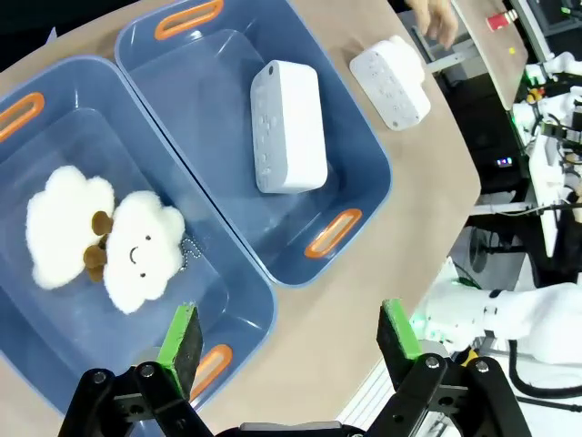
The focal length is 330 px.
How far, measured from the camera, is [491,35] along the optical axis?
0.955 m

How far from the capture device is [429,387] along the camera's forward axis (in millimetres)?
85

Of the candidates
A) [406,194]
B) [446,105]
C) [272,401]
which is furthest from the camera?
[446,105]

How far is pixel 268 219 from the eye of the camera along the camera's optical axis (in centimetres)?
35.3

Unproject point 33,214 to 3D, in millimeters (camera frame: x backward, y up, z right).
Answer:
(-211, 7, -210)

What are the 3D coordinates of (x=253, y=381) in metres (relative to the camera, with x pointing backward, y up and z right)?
(-0.335, -0.175, -0.042)

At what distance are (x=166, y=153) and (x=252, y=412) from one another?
29.0 centimetres

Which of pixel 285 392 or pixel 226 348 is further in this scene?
pixel 285 392

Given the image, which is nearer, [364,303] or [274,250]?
[274,250]

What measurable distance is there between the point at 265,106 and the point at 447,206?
1.084 ft

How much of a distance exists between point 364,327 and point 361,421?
0.325 metres

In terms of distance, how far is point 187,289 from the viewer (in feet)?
1.024

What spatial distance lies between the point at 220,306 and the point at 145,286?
0.313ft

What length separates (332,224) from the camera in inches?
13.91

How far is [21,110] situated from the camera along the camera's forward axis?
202 mm

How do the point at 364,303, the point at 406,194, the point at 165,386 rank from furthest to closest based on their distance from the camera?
the point at 406,194, the point at 364,303, the point at 165,386

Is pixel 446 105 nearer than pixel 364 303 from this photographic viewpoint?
No

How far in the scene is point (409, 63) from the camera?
1.308 feet

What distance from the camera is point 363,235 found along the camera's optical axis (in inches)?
16.01

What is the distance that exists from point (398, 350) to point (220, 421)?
0.957ft

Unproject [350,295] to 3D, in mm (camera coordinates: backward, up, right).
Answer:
(-394, -88, 73)

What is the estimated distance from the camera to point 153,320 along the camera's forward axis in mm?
295

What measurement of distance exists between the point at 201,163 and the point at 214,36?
0.155 m
